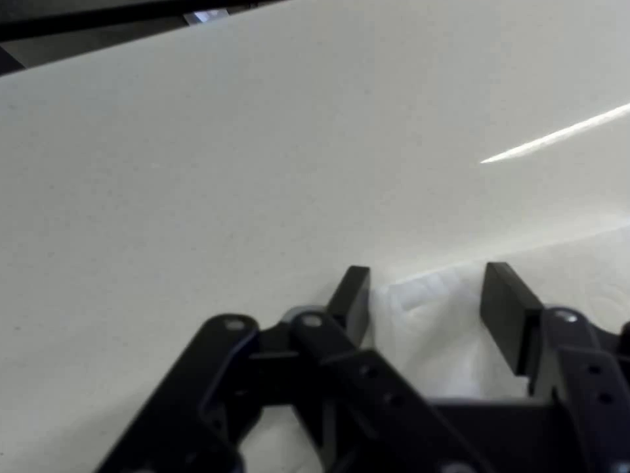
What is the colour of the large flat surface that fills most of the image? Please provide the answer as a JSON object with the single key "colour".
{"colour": "white"}
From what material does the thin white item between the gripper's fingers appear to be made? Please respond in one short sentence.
It appears to be made of soft paper, such as tissue.
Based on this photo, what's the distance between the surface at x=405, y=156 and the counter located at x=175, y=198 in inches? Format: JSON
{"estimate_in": 3.1}
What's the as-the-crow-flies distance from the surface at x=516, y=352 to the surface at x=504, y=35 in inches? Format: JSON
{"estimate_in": 4.6}
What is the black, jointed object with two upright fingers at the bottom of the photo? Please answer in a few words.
A robotic gripper
